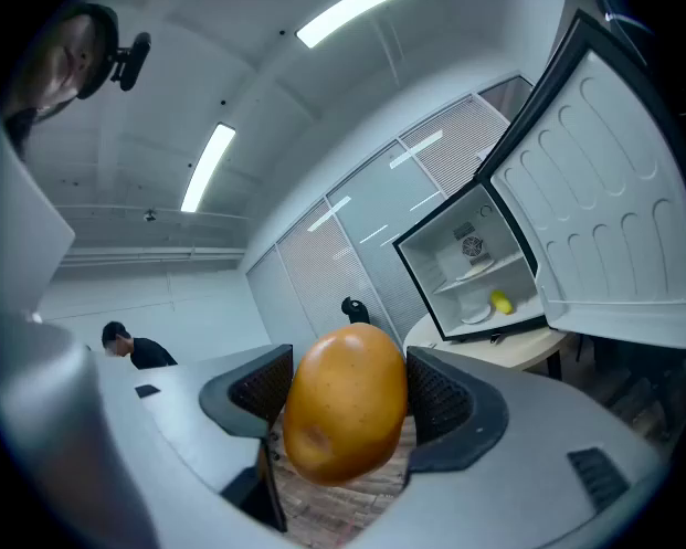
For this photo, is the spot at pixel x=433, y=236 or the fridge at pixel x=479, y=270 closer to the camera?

Closer: the fridge at pixel x=479, y=270

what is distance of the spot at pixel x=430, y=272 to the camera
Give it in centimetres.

Estimated at 65.8 cm.

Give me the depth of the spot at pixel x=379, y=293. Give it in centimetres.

I'd estimate 174.3 cm.

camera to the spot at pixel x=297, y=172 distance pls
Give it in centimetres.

It's about 215.9 cm away.

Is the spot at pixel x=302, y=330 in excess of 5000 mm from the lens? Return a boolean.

False

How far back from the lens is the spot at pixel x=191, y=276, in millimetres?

2251 mm.

